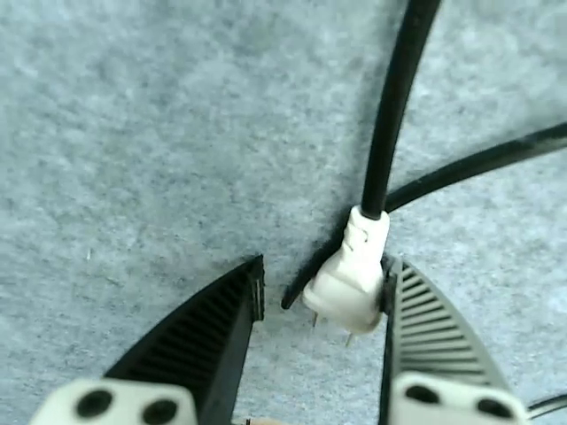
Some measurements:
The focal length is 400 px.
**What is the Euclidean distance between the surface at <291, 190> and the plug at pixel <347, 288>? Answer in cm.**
approximately 3.4 cm

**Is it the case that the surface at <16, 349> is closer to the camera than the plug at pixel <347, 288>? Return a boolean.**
false

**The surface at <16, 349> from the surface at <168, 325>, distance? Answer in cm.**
approximately 11.5 cm

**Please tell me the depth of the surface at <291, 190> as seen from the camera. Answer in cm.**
approximately 10.3 cm

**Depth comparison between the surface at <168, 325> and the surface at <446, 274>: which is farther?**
the surface at <446, 274>

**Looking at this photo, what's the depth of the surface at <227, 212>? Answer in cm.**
approximately 10.9 cm

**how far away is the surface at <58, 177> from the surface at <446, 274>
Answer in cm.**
approximately 11.4 cm

